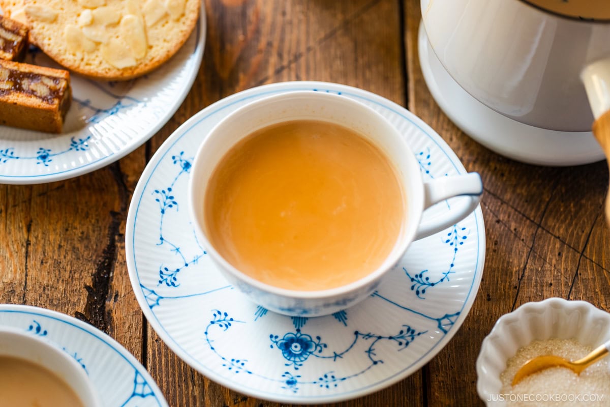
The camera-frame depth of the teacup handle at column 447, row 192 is 336 millimetres.
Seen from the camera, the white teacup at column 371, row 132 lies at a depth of 374 millimetres.
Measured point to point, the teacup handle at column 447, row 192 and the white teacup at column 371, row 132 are 54 millimetres apart.
